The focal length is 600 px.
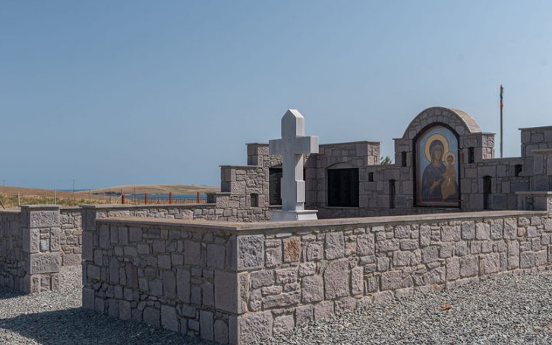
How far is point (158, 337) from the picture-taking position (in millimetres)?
7779

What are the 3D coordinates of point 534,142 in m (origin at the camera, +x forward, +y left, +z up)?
(14.33, -6.29, 0.73)

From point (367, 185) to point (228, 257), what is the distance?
11823mm

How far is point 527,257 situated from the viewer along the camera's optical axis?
35.9 ft

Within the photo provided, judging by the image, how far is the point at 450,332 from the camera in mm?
7074

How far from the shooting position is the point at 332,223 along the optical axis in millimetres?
7827

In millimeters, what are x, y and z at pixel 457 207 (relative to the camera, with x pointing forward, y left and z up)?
(15734, -4825, -920)

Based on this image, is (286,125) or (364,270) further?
(286,125)

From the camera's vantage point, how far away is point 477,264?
9842 millimetres

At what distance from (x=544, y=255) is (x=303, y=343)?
6.62m

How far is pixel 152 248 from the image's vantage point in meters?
8.31

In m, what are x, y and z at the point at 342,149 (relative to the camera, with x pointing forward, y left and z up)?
(19.21, -2.13, 0.74)

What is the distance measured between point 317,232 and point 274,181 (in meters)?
12.0

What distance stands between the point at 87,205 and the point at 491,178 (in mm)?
9826

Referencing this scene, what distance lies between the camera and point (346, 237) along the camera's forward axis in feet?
26.4

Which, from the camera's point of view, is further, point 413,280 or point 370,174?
point 370,174

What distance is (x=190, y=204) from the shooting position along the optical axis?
16.2 metres

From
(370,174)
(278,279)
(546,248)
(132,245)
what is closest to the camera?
(278,279)

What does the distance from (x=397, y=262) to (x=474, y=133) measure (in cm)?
759

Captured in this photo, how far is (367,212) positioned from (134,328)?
11197 millimetres

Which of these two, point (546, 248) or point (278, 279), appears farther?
point (546, 248)

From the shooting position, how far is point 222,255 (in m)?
7.10

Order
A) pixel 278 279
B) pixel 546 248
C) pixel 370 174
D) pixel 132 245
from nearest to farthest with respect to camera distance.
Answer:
pixel 278 279 → pixel 132 245 → pixel 546 248 → pixel 370 174
